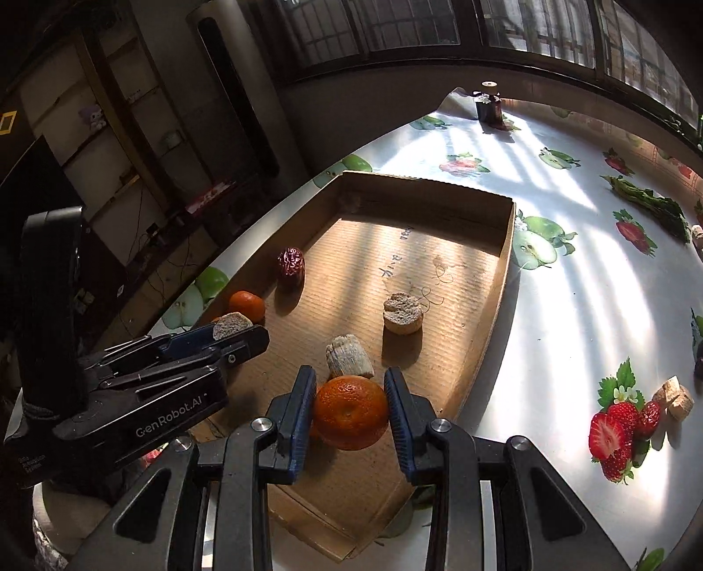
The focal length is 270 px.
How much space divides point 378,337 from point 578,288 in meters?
0.18

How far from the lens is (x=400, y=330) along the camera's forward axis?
182 millimetres

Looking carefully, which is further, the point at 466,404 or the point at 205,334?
the point at 205,334

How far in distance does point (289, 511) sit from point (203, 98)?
2.00m

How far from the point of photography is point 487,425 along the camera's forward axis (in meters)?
0.14

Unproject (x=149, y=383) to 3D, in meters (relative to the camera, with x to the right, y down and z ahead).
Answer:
(-0.083, 0.034, 0.087)

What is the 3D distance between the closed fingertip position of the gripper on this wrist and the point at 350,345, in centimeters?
4.2

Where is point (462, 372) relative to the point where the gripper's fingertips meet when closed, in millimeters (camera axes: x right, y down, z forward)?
(71, 7, 26)

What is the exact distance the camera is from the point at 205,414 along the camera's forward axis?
94 millimetres

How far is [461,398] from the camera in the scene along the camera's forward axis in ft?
0.42

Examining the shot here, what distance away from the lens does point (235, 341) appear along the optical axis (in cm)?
15.0

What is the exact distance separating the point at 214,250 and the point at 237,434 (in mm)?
1713

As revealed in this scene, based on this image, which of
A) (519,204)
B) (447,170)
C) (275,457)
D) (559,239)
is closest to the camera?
(275,457)

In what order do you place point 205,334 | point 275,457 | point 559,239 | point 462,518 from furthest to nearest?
point 559,239, point 205,334, point 275,457, point 462,518

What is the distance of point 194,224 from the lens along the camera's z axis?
1.39 metres

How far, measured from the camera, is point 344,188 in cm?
30.5

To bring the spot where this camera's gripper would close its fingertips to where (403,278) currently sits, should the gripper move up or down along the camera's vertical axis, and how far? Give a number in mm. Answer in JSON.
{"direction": "up", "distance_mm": 57}

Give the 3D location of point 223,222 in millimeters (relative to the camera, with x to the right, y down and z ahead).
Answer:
(-781, -508, 1520)

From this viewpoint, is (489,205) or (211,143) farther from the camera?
(211,143)

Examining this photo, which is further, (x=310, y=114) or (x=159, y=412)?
(x=310, y=114)

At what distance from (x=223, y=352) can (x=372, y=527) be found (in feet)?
0.44

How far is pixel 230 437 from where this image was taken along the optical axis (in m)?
0.07

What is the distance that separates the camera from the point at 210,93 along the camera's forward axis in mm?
1178

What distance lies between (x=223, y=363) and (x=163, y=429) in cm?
5.7

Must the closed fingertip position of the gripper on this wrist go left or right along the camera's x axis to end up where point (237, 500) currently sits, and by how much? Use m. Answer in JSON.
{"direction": "left", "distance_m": 0.027}

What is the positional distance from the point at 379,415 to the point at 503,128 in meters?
0.58

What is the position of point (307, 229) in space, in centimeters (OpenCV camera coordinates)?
(-4.3, -8.0, 28.5)
